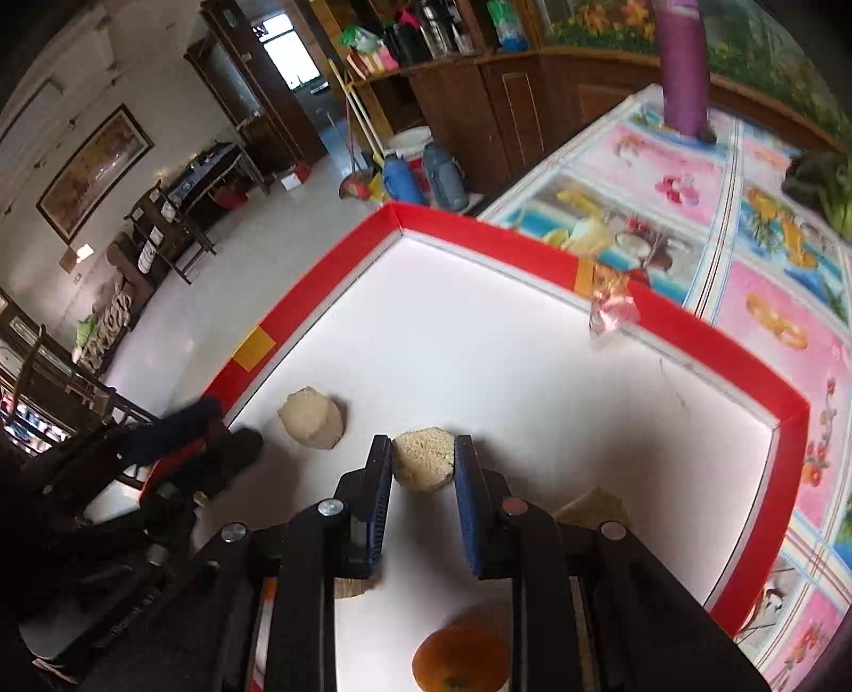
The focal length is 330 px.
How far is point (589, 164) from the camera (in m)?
0.208
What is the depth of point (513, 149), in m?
1.159
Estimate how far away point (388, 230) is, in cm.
20.0
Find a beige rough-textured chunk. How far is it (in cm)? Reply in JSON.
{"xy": [424, 464], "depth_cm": 11.7}
